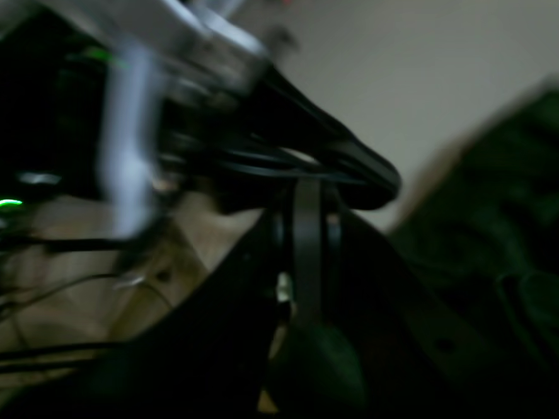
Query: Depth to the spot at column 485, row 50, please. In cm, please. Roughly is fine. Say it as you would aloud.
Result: twenty-four centimetres
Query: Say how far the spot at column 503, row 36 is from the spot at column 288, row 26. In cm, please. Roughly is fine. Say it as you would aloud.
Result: twenty-seven centimetres
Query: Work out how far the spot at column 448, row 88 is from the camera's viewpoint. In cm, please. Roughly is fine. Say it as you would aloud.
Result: twenty-four centimetres
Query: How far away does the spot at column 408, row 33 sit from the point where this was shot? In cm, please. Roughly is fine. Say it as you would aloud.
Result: twenty-nine centimetres
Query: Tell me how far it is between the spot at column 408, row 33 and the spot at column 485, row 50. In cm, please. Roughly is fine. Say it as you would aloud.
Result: eight centimetres
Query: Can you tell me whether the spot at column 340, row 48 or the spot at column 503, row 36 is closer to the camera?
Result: the spot at column 503, row 36
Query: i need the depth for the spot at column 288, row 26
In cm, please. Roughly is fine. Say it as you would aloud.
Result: forty-three centimetres
